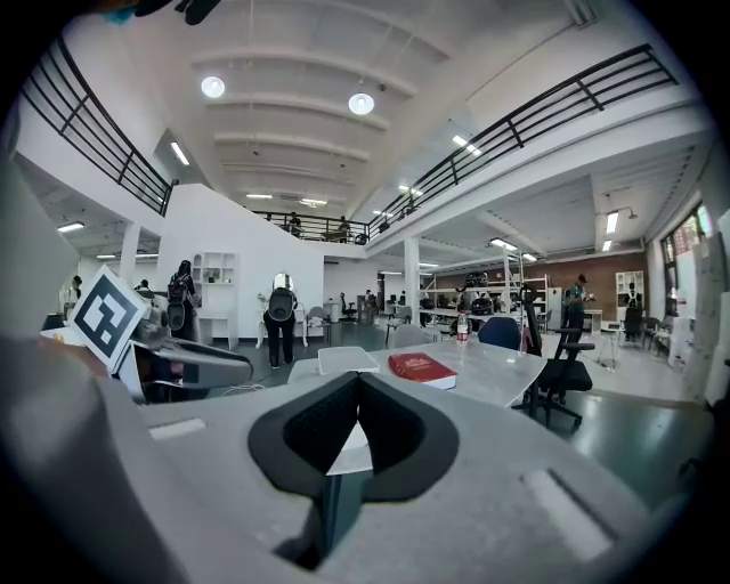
**Which one is more distant from the lens: the spot at pixel <422, 161> or the spot at pixel <311, 192>? Answer in a sentence.**
It would be the spot at pixel <311, 192>.

**Which lies at the greater depth: the spot at pixel <327, 333> or the spot at pixel <473, 202>? Answer in a sentence.**
The spot at pixel <327, 333> is further.

**what depth is the spot at pixel <306, 140> at
Answer in a sentence.**
I'd say 4.43 meters.

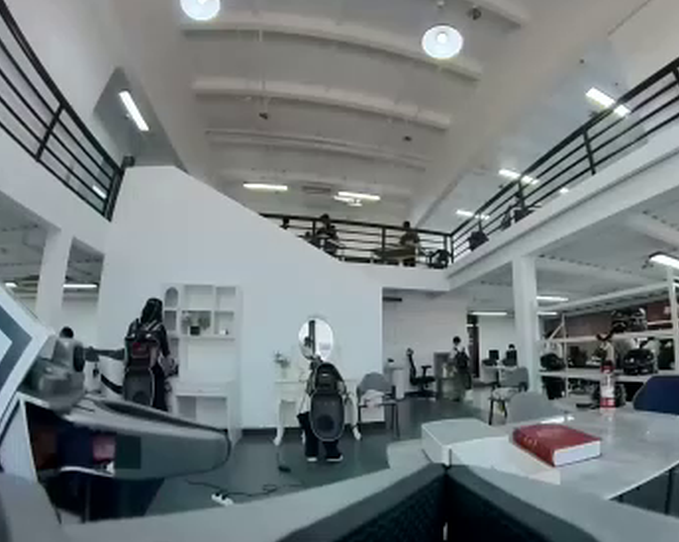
**Which one is more distant from the lens: the spot at pixel <238, 404> or the spot at pixel <638, 157>? Answer in a sentence.**
It would be the spot at pixel <238, 404>.

**Which lies at the greater depth: the spot at pixel <349, 345> or the spot at pixel <406, 165>? Answer in a sentence.**
The spot at pixel <406, 165> is further.

**what depth is the spot at pixel <264, 313> at
Answer in a sentence.**
I'd say 3.98 meters.

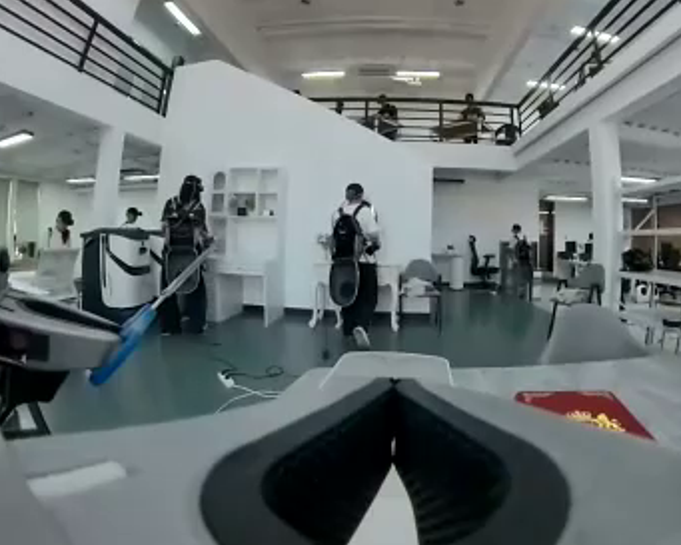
**Which one is more distant from the lens: the spot at pixel <540, 286> or the spot at pixel <308, 346>? Answer in a sentence.**
It would be the spot at pixel <540, 286>.

**Which lies at the greater depth: the spot at pixel <300, 108> or the spot at pixel <650, 64>? Answer in a sentence.**
The spot at pixel <300, 108> is further.

**what depth is the spot at pixel <414, 12> at
Answer in a sentence.**
I'd say 4.78 meters.

